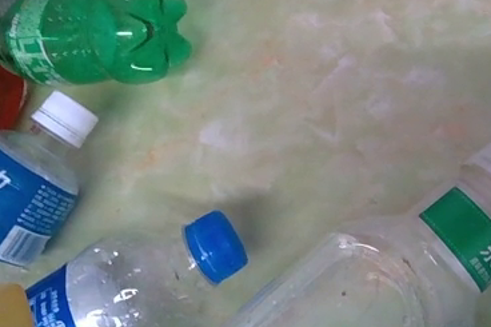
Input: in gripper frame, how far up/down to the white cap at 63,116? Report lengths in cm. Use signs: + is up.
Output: -5.6
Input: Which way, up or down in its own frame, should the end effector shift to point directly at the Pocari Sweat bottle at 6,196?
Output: down
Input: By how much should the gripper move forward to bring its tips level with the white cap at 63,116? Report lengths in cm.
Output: 18.7
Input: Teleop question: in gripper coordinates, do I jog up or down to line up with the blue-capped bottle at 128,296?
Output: down
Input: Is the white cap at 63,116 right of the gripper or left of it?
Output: left
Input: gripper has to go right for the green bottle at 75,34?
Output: No.
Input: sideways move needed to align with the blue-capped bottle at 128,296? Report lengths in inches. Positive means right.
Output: -2.5
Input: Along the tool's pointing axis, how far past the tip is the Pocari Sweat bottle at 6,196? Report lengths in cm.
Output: 14.5
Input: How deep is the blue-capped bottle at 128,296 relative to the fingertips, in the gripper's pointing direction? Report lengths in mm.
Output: 93
